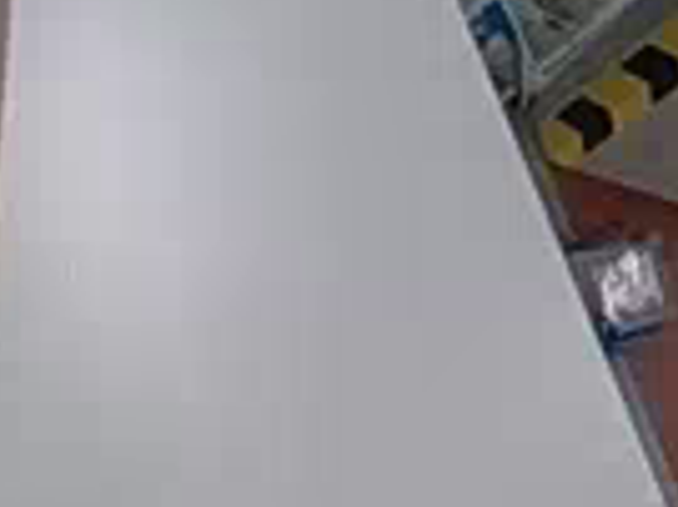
Operator: Looking at this photo, would you say the surface at (580, 92) is nearer to the camera than the surface at (444, 303)?
Robot: No.
Operator: Estimate the depth separation of the surface at (529, 143) relative to the surface at (7, 414). A rough figure will do.
Robot: 216 cm.
Operator: Compare the depth of the surface at (590, 158) and the surface at (82, 263). Which is farther?
Robot: The surface at (590, 158).
Operator: Please report the distance between the lens and the surface at (655, 27). A rough figure will do.
Robot: 228 cm.
